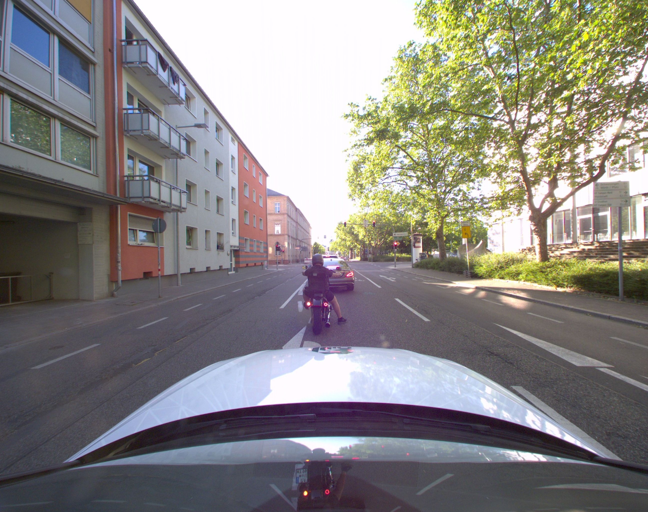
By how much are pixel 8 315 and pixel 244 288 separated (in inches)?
285

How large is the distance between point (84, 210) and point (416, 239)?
101ft

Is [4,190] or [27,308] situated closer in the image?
[4,190]

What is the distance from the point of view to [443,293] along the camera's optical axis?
31.5ft

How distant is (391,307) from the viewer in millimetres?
7159

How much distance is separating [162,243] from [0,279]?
507cm

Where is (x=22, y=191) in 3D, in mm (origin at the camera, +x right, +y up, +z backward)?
(-8634, 1749, -6831)

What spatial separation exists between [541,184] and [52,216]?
66.1 feet

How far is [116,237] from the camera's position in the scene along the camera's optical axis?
31.4 ft

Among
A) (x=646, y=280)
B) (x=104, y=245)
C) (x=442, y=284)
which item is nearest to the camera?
(x=646, y=280)

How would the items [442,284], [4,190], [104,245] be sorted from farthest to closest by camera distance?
[442,284], [104,245], [4,190]

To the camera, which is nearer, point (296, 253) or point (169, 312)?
point (169, 312)

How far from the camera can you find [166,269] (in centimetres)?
1248

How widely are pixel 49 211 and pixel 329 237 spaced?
4503 cm

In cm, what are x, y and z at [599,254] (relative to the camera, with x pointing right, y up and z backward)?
(1617, 3, -1448)

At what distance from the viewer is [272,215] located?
1919 inches

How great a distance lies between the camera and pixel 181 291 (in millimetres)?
11239

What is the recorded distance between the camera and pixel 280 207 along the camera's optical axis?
1920 inches

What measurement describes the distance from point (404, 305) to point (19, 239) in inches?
556

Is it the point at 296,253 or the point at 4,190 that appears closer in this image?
the point at 4,190

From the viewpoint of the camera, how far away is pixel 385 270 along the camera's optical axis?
25.0 meters

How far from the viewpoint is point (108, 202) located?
869 centimetres

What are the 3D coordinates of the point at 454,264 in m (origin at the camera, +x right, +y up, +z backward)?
(9.14, -0.72, -17.54)
